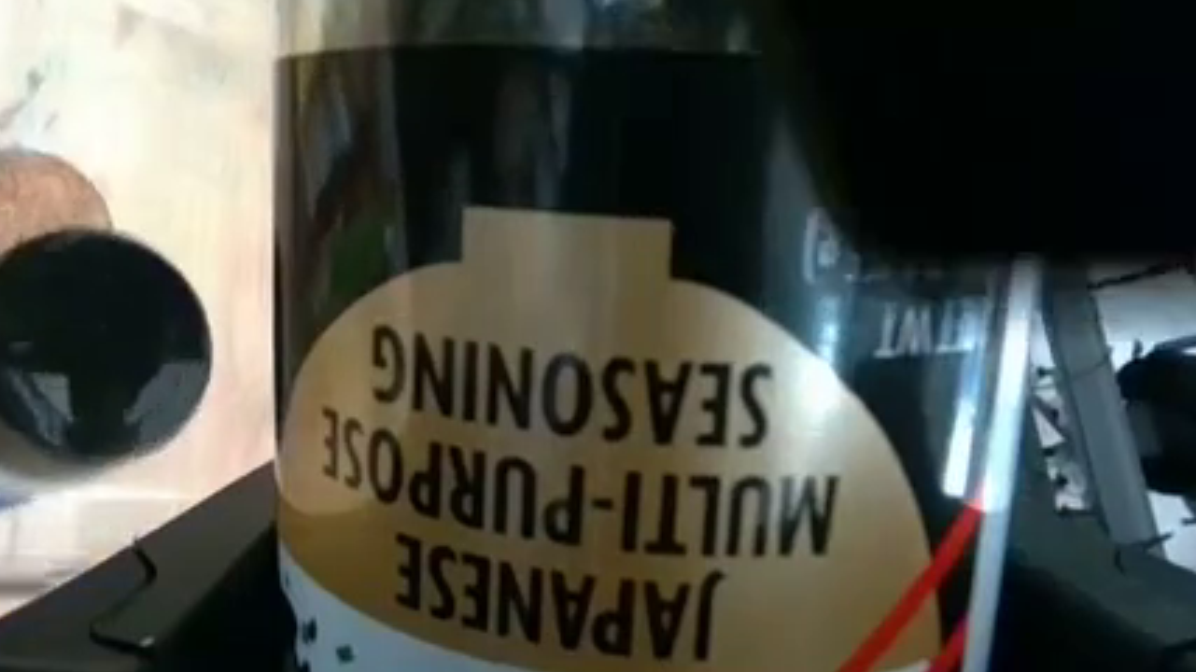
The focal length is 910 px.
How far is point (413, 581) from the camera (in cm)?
5.9
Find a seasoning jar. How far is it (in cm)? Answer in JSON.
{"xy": [40, 387], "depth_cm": 15.3}
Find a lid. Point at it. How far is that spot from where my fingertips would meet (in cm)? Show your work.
Where the fingertips would meet: pixel (584, 467), depth ≈ 10.9 cm
Lid: pixel (85, 320), depth ≈ 16.1 cm
Forward = object depth − fingertip depth = 16.1 − 10.9 = 5.2 cm
Right of the fingertips ≈ -8.4 cm
Down from the fingertips ≈ -1.7 cm
Total distance = √(forward² + right² + down²) = √(5.2² + (-8.4)² + (-1.7)²) = 10.0 cm
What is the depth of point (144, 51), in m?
0.31
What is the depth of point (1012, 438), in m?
0.06
